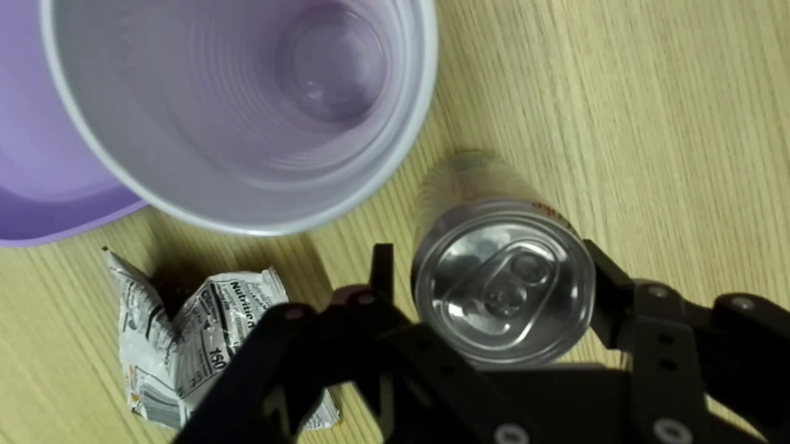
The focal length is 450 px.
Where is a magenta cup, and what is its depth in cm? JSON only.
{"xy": [241, 124], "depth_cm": 16.7}
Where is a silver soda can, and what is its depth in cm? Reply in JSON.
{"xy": [503, 303], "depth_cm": 14.0}
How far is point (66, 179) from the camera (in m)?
0.238
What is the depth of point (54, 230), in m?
0.219
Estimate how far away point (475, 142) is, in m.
0.226
